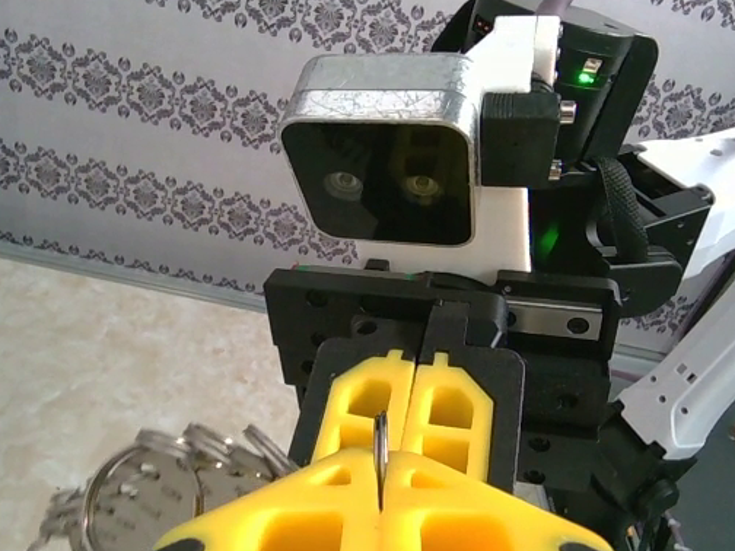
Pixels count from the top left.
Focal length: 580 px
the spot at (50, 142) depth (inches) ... 27.2
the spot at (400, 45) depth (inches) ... 24.4
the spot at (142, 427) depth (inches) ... 21.2
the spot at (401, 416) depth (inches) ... 5.3
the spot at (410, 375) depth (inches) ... 5.5
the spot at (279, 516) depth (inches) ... 2.9
